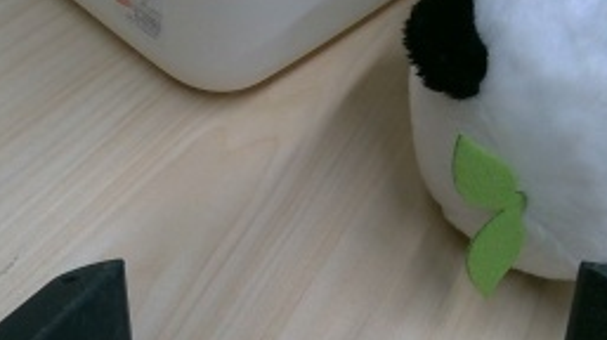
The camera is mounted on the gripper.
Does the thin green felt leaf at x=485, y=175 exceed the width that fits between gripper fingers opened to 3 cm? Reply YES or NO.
NO.
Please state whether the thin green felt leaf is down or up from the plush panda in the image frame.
Down.
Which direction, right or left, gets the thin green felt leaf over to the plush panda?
Right.
